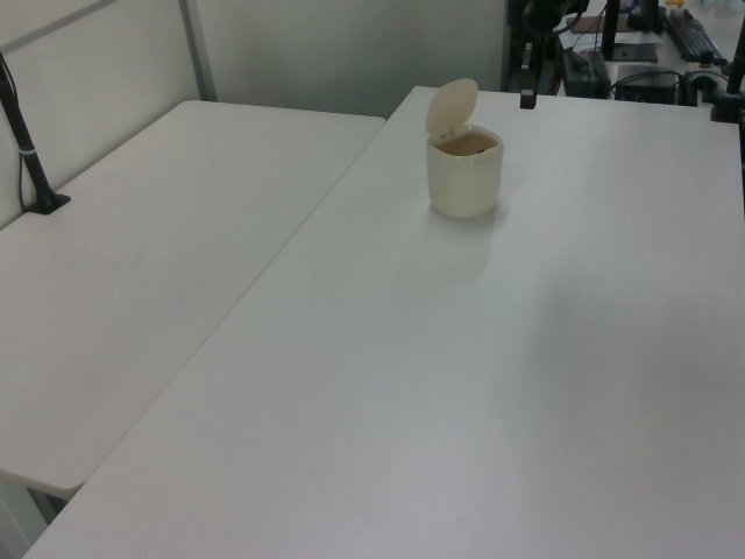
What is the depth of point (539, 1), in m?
0.932
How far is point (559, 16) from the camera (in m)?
0.959
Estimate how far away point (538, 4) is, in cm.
93.4
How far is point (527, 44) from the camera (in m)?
0.974
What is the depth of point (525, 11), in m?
0.946
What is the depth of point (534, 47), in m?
0.969
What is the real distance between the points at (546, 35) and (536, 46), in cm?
5.0
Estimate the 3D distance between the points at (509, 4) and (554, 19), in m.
0.065
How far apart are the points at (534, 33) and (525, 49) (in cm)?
2.5
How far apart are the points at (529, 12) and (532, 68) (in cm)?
7.2
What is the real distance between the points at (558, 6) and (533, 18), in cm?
3.6
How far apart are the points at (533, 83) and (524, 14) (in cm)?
9.7
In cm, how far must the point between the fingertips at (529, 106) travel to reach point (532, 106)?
1.0
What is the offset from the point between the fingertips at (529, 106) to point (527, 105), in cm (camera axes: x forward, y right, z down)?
-1.5, -0.5, 0.2
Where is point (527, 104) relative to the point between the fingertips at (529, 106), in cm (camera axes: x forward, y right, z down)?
-1.7, -0.5, 0.1
